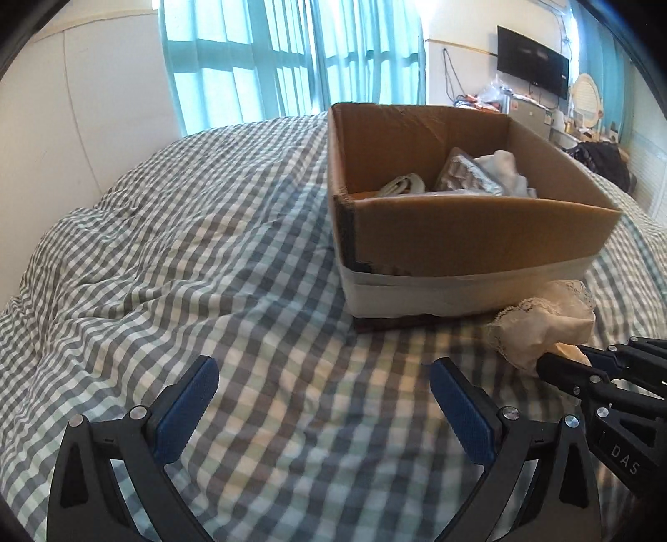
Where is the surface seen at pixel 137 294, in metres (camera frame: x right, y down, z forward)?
(-0.177, 0.009, 0.196)

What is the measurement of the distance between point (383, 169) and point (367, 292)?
7.06 inches

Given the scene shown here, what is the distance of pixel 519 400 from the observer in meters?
0.11

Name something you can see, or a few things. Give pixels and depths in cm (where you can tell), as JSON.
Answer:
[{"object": "pale blue cloth", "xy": [507, 166], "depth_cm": 17.9}, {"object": "grey-and-white checked bedspread", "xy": [187, 259], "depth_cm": 21.6}, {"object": "silver packet", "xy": [465, 172], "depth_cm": 20.5}, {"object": "cream lace cloth", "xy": [545, 320]}, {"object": "white cable coil", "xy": [402, 185]}, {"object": "open cardboard box", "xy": [479, 233], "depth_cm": 9.9}]

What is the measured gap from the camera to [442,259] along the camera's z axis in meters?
0.11

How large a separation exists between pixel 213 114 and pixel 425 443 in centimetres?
110.0

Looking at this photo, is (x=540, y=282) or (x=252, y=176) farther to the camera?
(x=252, y=176)

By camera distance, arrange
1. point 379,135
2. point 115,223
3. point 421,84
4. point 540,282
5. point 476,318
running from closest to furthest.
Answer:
point 540,282
point 476,318
point 379,135
point 115,223
point 421,84

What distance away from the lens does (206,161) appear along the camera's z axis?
0.39 meters

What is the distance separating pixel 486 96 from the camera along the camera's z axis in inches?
46.59

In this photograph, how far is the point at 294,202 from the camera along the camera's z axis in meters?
0.25

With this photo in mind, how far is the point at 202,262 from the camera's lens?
8.40 inches

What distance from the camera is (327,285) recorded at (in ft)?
0.65

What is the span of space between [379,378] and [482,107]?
1870mm

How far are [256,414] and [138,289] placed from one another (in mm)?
169

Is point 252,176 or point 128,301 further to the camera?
point 252,176

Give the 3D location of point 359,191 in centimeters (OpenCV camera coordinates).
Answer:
(4.0, -10.6, 27.6)

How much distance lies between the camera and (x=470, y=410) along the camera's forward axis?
6.7 centimetres
